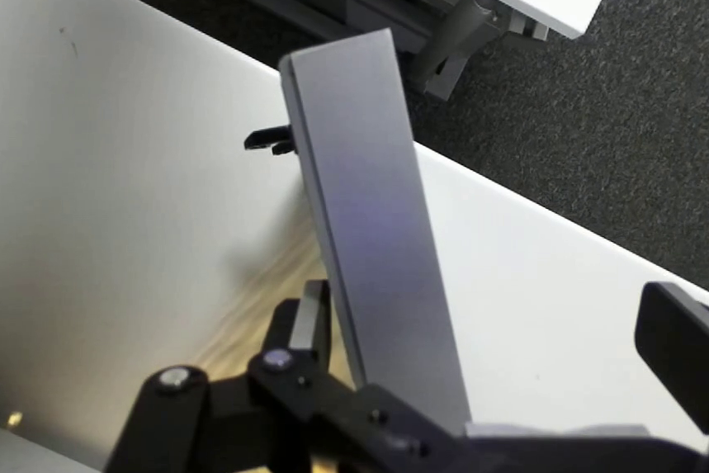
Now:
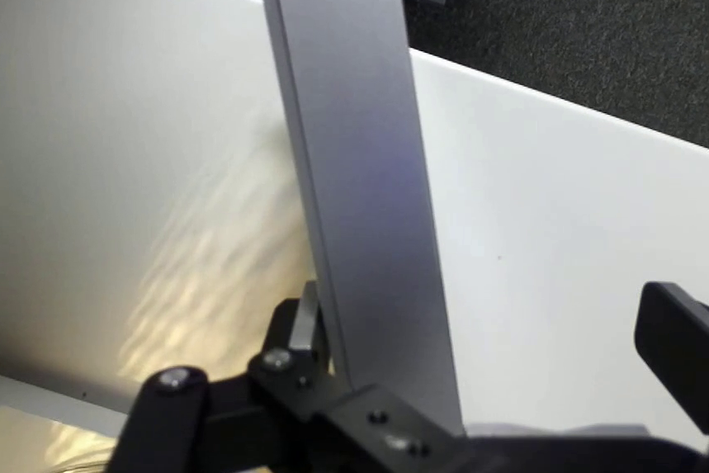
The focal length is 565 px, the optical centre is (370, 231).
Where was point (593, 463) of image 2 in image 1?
on the gripper
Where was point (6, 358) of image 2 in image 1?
[35, 422]
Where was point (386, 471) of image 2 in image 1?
on the gripper
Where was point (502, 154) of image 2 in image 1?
[553, 283]
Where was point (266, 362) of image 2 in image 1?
on the gripper
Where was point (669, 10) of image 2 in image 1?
[643, 137]
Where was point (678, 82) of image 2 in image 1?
[645, 201]
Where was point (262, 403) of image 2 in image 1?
on the gripper
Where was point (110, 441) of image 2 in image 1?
out of view
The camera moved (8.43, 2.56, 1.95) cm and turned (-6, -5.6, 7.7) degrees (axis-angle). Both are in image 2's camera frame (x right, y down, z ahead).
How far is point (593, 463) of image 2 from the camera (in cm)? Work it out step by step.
Match in image 1: it moves with the camera, so can't triangulate
Estimated depth ≈ 8.4 cm
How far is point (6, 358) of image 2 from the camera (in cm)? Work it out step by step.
Match in image 1: (35, 422)
Lens distortion: small
With the camera's turn undone = (35, 422) rotated by (6, 5.6, -7.7) degrees = (137, 387)
Disparity in x = 137 − 6 = 131 px
Pixels from centre = 137 − 370 = -233 px
Depth = (focal length × move right − pixels from centre × move ahead) ÷ disparity = (565 × 8.43 − (-233) × 1.95) ÷ 131 = (4762.95 − (-454.35)) ÷ 131 = 5217.3 ÷ 131 = 39.8 cm
